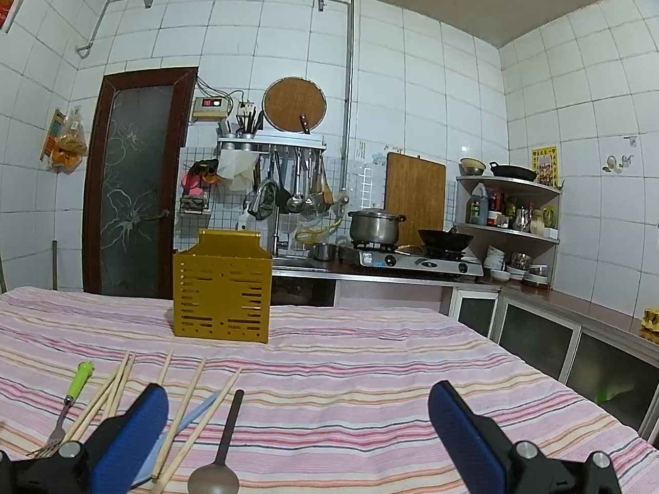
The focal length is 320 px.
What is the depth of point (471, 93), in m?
1.734
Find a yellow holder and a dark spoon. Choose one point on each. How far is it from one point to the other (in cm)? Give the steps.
Yellow holder: at (222, 293), depth ≈ 46.7 cm
Dark spoon: at (219, 459), depth ≈ 21.6 cm
Difference across the image ≈ 13.8 cm
Depth difference = 46.7 − 21.6 = 25.1 cm
Distance = √(difference across the image² + depth difference²) = √(13.8² + 25.1²) = 28.6 cm
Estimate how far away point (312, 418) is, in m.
0.288
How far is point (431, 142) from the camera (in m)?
1.777
